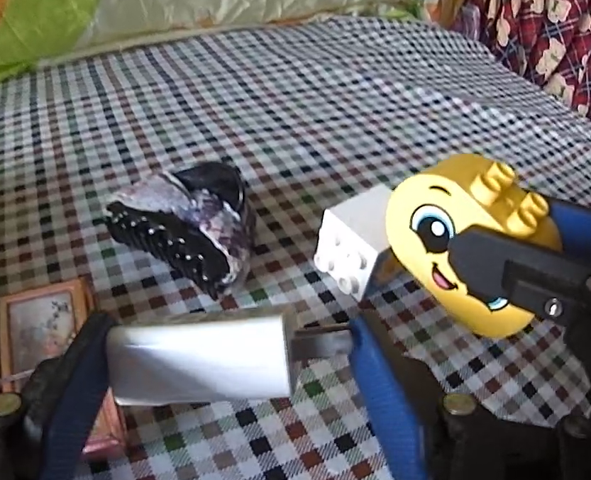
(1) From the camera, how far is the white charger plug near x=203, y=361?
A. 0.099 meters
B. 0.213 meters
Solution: A. 0.099 meters
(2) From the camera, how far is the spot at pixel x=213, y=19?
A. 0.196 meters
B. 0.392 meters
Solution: B. 0.392 meters
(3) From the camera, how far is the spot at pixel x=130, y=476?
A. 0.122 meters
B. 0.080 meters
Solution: A. 0.122 meters
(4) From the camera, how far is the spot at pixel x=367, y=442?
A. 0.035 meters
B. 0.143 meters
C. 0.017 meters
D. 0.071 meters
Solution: B. 0.143 meters
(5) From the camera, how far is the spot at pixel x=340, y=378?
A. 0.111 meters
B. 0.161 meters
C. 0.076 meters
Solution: B. 0.161 meters
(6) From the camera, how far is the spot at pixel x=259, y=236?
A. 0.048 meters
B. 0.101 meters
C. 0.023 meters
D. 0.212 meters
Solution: D. 0.212 meters
